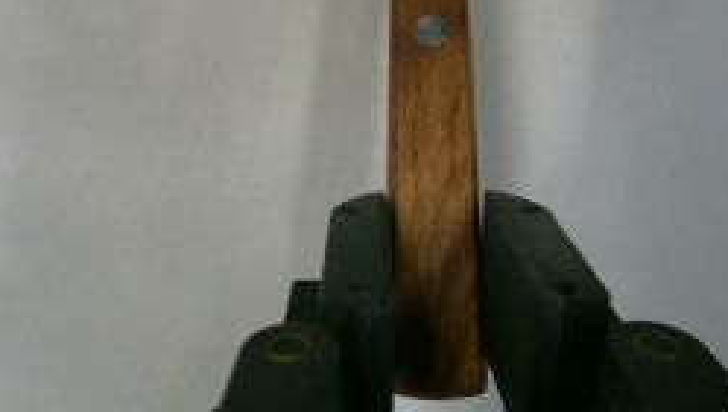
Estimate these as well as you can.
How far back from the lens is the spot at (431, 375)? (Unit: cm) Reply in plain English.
That's 8.5 cm.
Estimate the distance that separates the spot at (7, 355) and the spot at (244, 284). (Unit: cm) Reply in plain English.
Roughly 6.2 cm in a straight line.
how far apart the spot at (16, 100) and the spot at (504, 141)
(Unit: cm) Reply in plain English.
About 12.3 cm apart.
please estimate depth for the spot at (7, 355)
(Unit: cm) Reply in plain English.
Roughly 15.9 cm from the viewpoint.
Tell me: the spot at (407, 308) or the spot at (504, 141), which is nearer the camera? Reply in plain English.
That's the spot at (407, 308).
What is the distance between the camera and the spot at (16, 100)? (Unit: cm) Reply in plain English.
It's roughly 16.4 cm from the lens.
